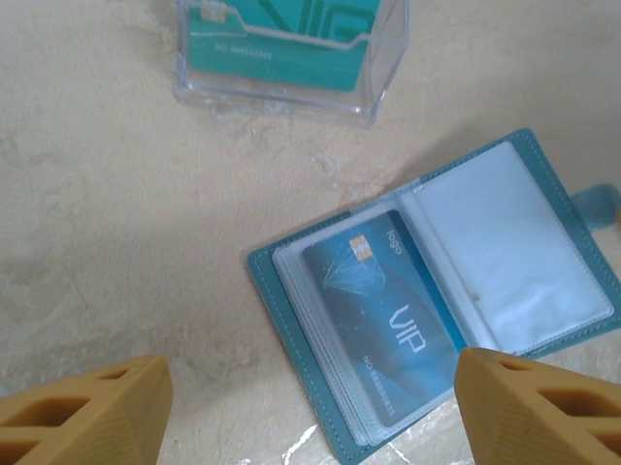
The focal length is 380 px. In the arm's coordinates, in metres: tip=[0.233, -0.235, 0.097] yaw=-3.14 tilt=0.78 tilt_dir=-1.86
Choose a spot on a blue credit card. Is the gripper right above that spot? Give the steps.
Blue credit card: at (388, 315)
Where the gripper would land: (258, 355)
Gap right in the picture ≈ 0.056 m
Gap up in the picture ≈ 0.018 m
Picture right, in the arm's axes = (cos(yaw), sin(yaw)) = (cos(-3.14), sin(-3.14)) = (-1.000, -0.002)
Picture up, in the arm's axes = (-sin(yaw), cos(yaw)) = (0.002, -1.000)
Move = gap right × picture right + gap up × picture up = 0.056 × (-1.000, -0.002) + 0.018 × (0.002, -1.000) = (-0.056, -0.018) m
Goal = tip + move = (0.233, -0.235) + (-0.056, -0.018) = (0.177, -0.253) m
Length of the move = √((-0.056)² + (-0.018)²) = 0.059 m
Lined up (within 0.02 m)? 0.059 ≥ 0.02, so no
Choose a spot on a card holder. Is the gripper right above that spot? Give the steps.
Card holder: at (505, 252)
Where the gripper would land: (258, 355)
Gap right in the picture ≈ 0.111 m
Gap up in the picture ≈ 0.048 m
Picture right, in the arm's axes = (cos(yaw), sin(yaw)) = (cos(-3.14), sin(-3.14)) = (-1.000, -0.002)
Picture up, in the arm's axes = (-sin(yaw), cos(yaw)) = (0.002, -1.000)
Move = gap right × picture right + gap up × picture up = 0.111 × (-1.000, -0.002) + 0.048 × (0.002, -1.000) = (-0.111, -0.048) m
Goal = tip + move = (0.233, -0.235) + (-0.111, -0.048) = (0.122, -0.283) m
Length of the move = √((-0.111)² + (-0.048)²) = 0.121 m
Lined up (within 0.02 m)? 0.121 ≥ 0.02, so no
